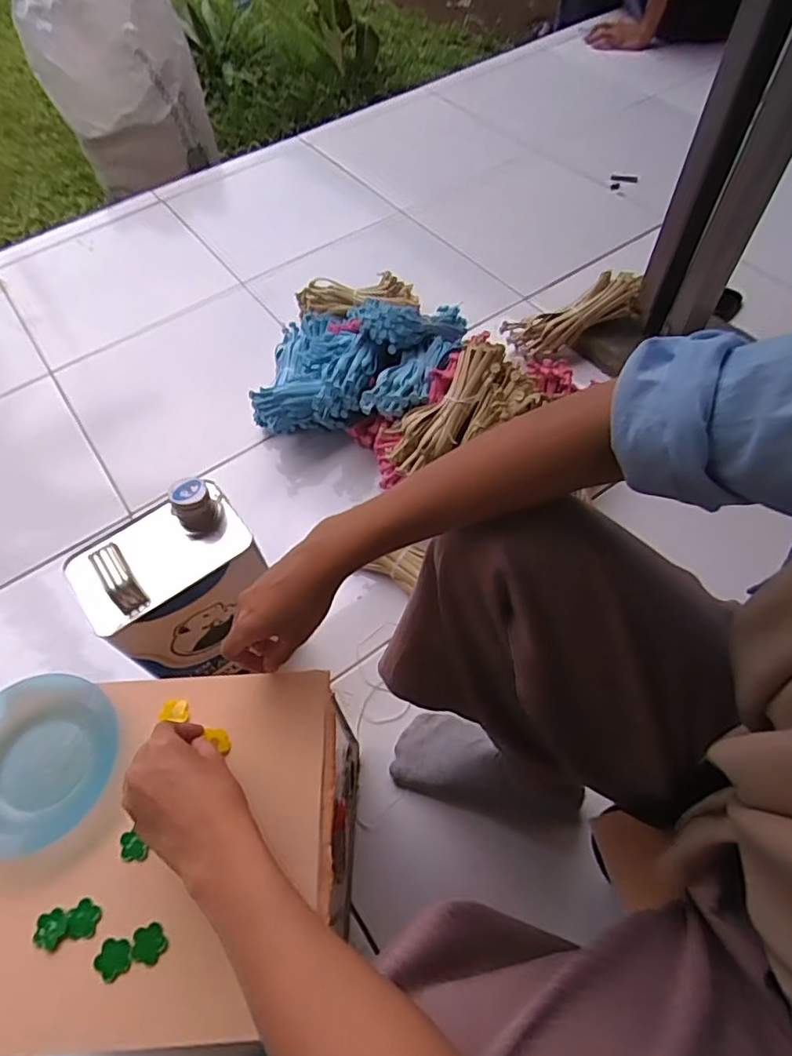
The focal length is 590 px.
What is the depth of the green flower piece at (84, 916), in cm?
40.7
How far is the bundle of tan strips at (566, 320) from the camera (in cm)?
98.2
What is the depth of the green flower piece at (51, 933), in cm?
41.1
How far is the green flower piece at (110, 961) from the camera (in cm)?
40.1
